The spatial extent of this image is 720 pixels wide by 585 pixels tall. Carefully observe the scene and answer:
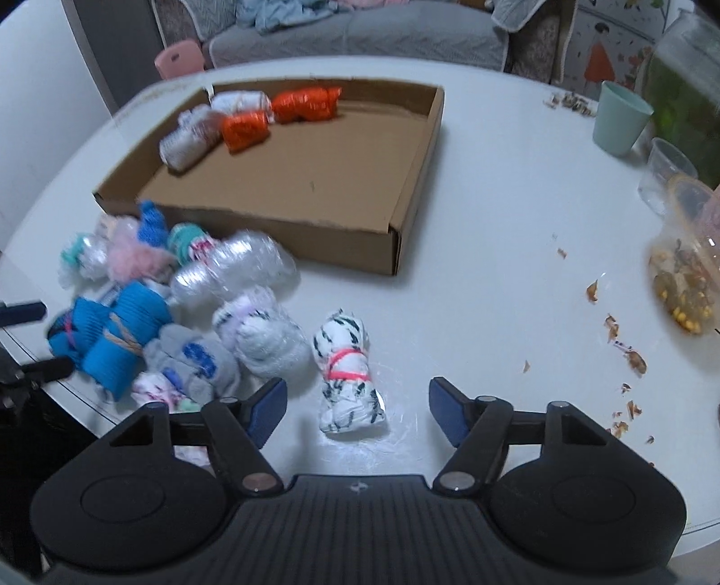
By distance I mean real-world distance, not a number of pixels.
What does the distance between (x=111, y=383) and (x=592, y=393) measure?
0.310 metres

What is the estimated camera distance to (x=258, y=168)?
291 mm

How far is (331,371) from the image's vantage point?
14.4 centimetres

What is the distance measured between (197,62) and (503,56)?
1.155 m

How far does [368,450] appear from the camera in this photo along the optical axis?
0.172 meters

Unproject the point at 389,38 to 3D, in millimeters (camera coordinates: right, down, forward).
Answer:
(107, -910, 854)

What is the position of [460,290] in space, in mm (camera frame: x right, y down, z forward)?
(68, -12, 216)

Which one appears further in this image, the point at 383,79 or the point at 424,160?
the point at 383,79

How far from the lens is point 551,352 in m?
0.189

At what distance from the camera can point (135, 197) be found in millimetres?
298

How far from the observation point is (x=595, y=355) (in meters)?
0.184

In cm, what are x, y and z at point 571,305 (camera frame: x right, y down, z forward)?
(15.2, -0.2, 20.4)

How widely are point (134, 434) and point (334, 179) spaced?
253 mm

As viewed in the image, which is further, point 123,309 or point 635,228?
point 635,228

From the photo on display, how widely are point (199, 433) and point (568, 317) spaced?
8.86 inches

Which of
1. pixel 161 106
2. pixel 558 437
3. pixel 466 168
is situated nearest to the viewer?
pixel 558 437

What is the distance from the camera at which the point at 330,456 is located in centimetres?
17.2

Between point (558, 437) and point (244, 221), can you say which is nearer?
point (558, 437)

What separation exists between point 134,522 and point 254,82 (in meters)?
0.428

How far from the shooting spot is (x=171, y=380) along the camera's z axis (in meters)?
0.161

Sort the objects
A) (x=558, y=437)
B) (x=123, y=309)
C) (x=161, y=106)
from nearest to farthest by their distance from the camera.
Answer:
(x=558, y=437), (x=123, y=309), (x=161, y=106)

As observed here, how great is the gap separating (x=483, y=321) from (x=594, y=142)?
1.066 ft

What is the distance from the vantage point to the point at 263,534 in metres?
0.043
